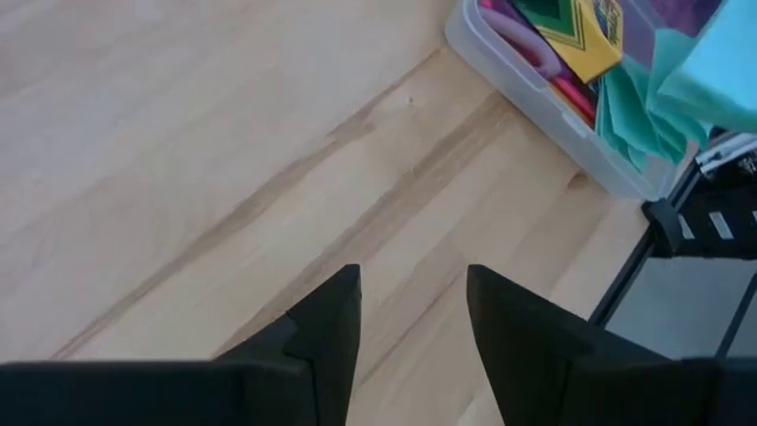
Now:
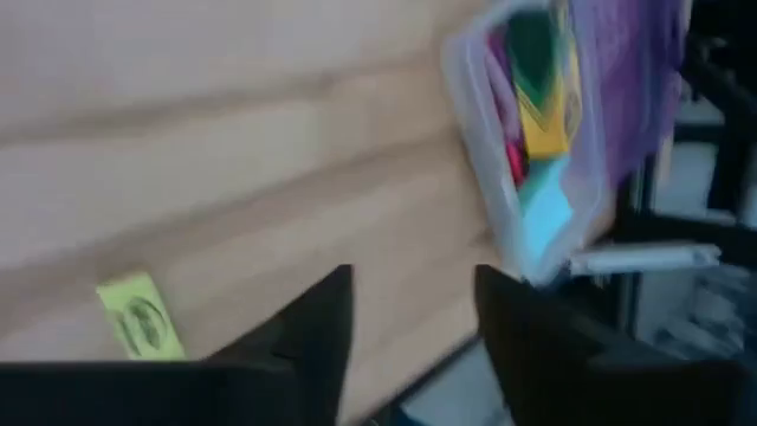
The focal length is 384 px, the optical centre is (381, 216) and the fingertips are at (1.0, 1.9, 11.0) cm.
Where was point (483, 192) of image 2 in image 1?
[554, 140]
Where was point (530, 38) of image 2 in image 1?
out of view
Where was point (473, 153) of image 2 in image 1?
[524, 108]
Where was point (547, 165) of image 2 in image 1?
[603, 77]
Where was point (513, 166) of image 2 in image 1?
[574, 99]
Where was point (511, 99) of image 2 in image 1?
[538, 40]
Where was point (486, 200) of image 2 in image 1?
[562, 146]
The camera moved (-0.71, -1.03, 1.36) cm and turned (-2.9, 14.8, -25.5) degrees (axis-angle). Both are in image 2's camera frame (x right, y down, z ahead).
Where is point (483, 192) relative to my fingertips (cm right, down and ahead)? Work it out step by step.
In image 1: (554, 140)
Lens distortion: small, but the parallax is too slight for a reliable depth
Depth ≈ 28.9 cm
Right of the camera = (x - centre x) * depth / focal length = (483 - 381) * 28.9 / 384 = 7.7 cm
Down from the camera = (y - centre y) * depth / focal length = (192 - 216) * 28.9 / 384 = -1.8 cm
Offset = (right, down, depth) - fingertips = (7.7, -1.8, 28.9) - (1.0, 1.9, 11.0) = (6.7, -3.7, 17.9) cm
Would closing now pinch that exact spot? no
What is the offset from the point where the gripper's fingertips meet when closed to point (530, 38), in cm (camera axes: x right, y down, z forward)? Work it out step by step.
In image 1: out of view, so can't triangulate
Depth ≈ 24.5 cm
Right of the camera ≈ 9.6 cm
Down from the camera ≈ -11.5 cm
Offset = (right, down, depth) - fingertips = (9.6, -11.5, 24.5) - (1.0, 1.9, 11.0) = (8.6, -13.4, 13.5) cm
Would closing now pinch that exact spot? no
